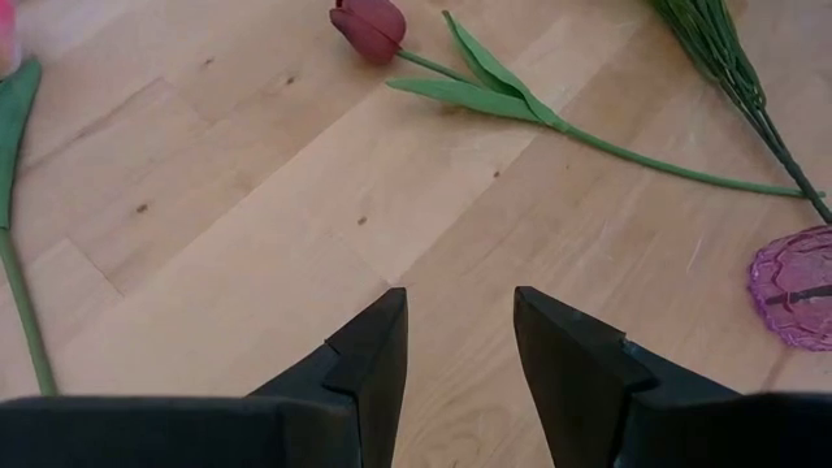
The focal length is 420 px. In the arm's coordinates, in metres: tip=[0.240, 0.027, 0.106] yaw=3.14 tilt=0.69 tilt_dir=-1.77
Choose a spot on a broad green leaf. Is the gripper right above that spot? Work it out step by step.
Broad green leaf: at (458, 92)
Spot straight below the gripper: (403, 347)
Gap right in the image ≈ 0.030 m
Gap up in the image ≈ 0.151 m
Image right, in the arm's axes = (cos(yaw), sin(yaw)) = (cos(3.14), sin(3.14)) = (-1.000, 0.002)
Image up, in the arm's axes = (-sin(yaw), cos(yaw)) = (-0.002, -1.000)
Move = gap right × image right + gap up × image up = 0.030 × (-1.000, 0.002) + 0.151 × (-0.002, -1.000) = (-0.030, -0.151) m
Target = tip + move = (0.240, 0.027) + (-0.030, -0.151) = (0.210, -0.124) m
Length of the move = √((-0.030)² + (-0.151)²) = 0.154 m
Lined up (within 0.02 m)? 0.154 ≥ 0.02, so no
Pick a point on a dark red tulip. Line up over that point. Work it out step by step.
Dark red tulip: at (368, 20)
Spot straight below the gripper: (403, 347)
Gap right in the image ≈ -0.027 m
Gap up in the image ≈ 0.186 m
Image right, in the arm's axes = (cos(yaw), sin(yaw)) = (cos(3.14), sin(3.14)) = (-1.000, 0.002)
Image up, in the arm's axes = (-sin(yaw), cos(yaw)) = (-0.002, -1.000)
Move = gap right × image right + gap up × image up = -0.027 × (-1.000, 0.002) + 0.186 × (-0.002, -1.000) = (0.027, -0.186) m
Target = tip + move = (0.240, 0.027) + (0.027, -0.186) = (0.267, -0.159) m
Length of the move = √(0.027² + (-0.186)²) = 0.188 m
Lined up to begin with (within 0.02 m)? 0.188 ≥ 0.02, so no
